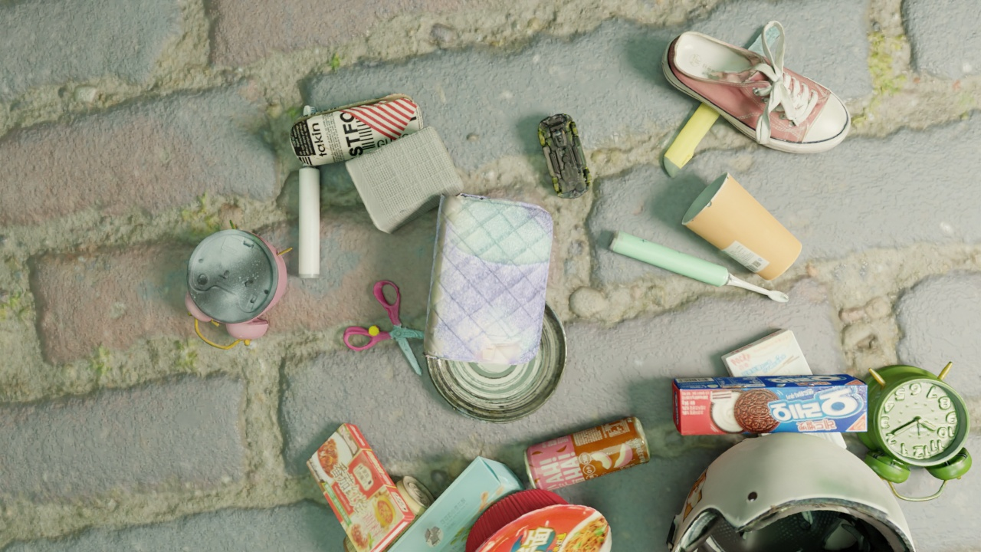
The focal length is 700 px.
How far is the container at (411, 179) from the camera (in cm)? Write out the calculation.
Edges: (361, 200), (450, 157)
Actual span across the line of sight ≈ 12.1 cm
Span in pixels = √((450 - 361)² + (200 - 157)²) = 99 px
Depth = focal length × actual span / span in pixels = 700 × 12.1 / 99 = 85.6 cm
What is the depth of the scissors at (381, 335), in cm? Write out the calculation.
Edges: (343, 340), (422, 370)
Actual span across the line of sight ≈ 10.8 cm
Span in pixels = √((422 - 343)² + (370 - 340)²) = 85 px
Depth = focal length × actual span / span in pixels = 700 × 10.8 / 85 = 88.9 cm
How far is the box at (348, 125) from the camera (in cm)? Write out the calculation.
Edges: (290, 143), (422, 117)
Actual span across the line of sight ≈ 16.8 cm
Span in pixels = √((422 - 290)² + (143 - 117)²) = 135 px
Depth = focal length × actual span / span in pixels = 700 × 16.8 / 135 = 87.1 cm
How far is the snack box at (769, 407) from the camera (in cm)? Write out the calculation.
Edges: (672, 406), (867, 402)
Actual span across the line of sight ≈ 22.4 cm
Span in pixels = √((867 - 672)² + (406 - 402)²) = 195 px
Depth = focal length × actual span / span in pixels = 700 × 22.4 / 195 = 80.4 cm
